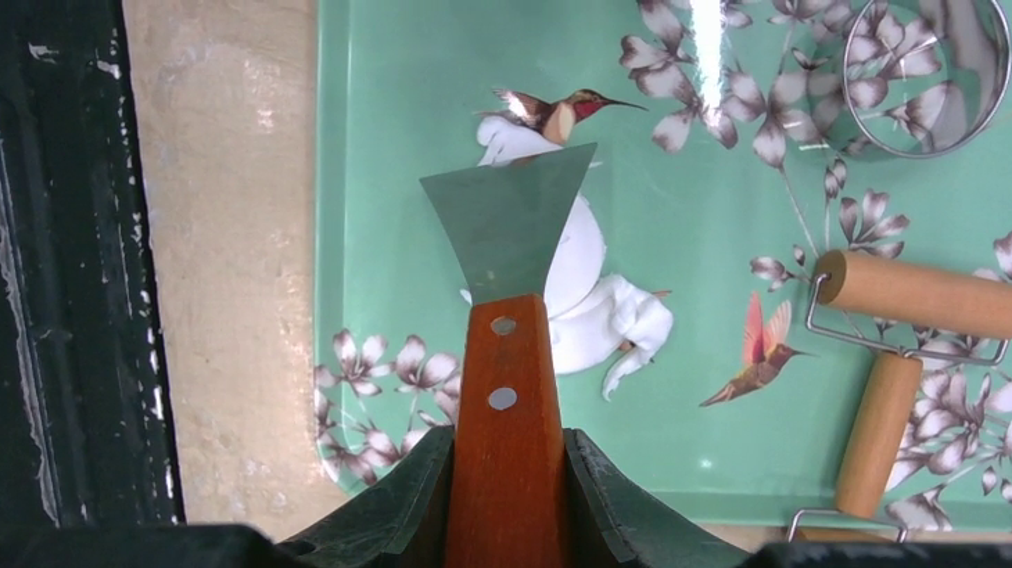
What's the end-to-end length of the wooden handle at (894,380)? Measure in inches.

3.6 inches

